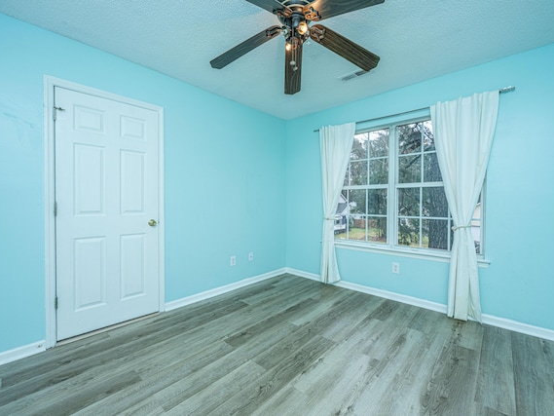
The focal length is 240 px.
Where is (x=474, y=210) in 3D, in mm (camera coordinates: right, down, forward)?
(2000, 31, 2326)

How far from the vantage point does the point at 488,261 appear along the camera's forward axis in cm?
224

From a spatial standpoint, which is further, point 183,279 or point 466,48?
point 183,279

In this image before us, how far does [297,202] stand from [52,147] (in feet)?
9.42

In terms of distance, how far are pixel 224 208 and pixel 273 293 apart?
1281 millimetres

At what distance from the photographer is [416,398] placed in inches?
55.7

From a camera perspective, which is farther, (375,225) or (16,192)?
(375,225)

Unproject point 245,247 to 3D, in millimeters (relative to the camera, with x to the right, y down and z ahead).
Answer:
(-436, 573, 3439)

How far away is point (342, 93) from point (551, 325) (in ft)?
10.0

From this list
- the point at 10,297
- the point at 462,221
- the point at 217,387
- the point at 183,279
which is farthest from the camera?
the point at 183,279

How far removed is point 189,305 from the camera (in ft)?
9.18

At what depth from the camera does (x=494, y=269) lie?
2219 millimetres

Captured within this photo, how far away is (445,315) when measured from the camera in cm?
243

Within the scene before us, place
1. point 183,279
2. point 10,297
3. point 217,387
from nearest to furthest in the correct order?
point 217,387, point 10,297, point 183,279

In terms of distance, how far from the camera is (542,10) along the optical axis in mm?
1594

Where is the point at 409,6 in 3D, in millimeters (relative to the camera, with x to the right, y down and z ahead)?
(916, -1388, 1609)

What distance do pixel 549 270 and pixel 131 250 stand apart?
3.84 metres

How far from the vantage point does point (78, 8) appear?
175 cm

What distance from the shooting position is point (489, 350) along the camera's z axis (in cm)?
185

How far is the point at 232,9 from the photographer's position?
1704 mm

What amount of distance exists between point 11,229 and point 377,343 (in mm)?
3006

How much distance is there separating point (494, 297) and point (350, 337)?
1.47 m
